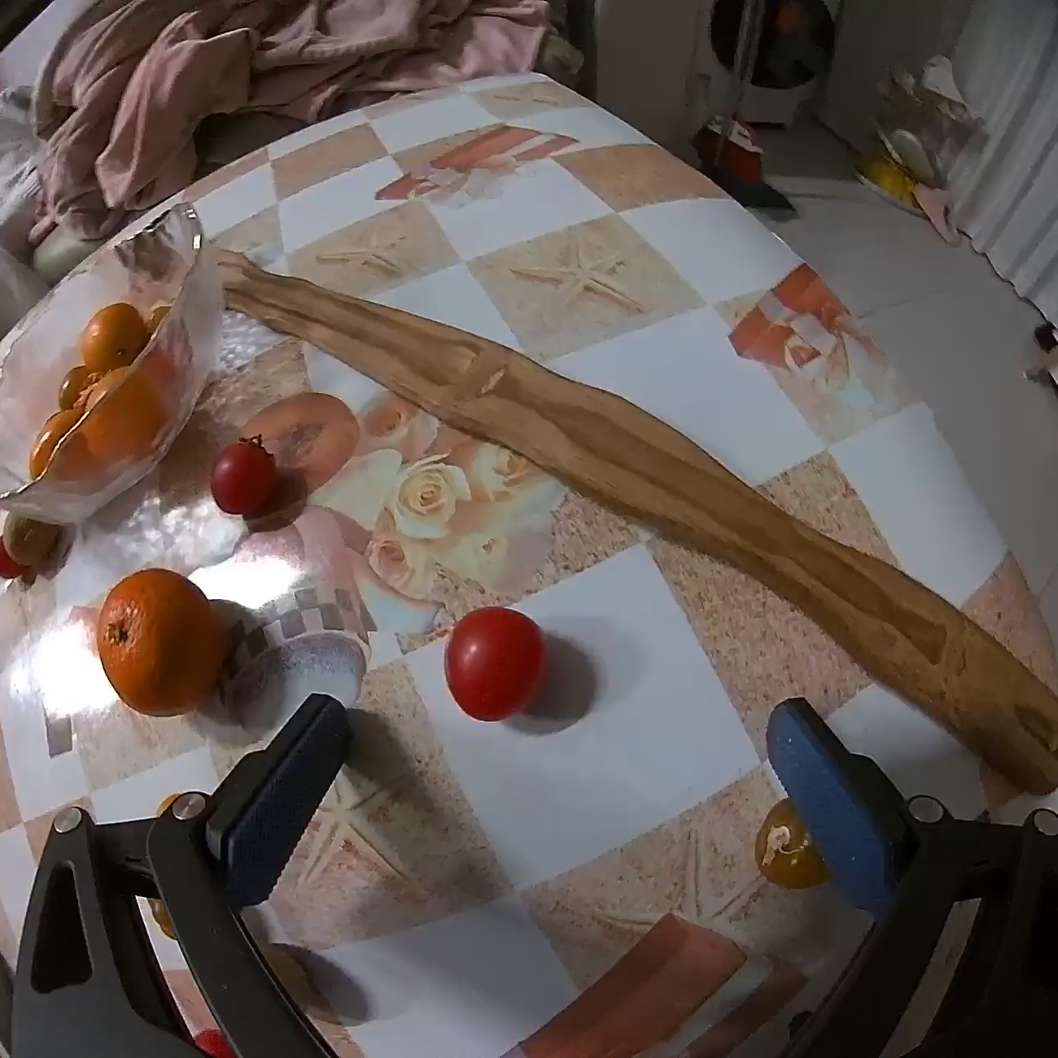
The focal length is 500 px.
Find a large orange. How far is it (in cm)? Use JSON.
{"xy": [159, 630], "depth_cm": 8.9}
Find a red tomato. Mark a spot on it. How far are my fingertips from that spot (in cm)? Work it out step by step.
Where the fingertips would meet: at (554, 686), depth ≈ 13.1 cm
Red tomato: at (493, 648), depth ≈ 9.8 cm
Ahead = object depth − fingertip depth = 9.8 − 13.1 = -3.3 cm
Right of the fingertips ≈ -1.2 cm
Down from the fingertips ≈ -1.6 cm
Total distance = √(ahead² + right² + down²) = √((-3.3)² + (-1.2)² + (-1.6)²) = 3.9 cm
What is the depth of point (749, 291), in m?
0.153
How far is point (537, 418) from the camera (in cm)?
12.4
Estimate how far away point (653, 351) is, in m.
0.145
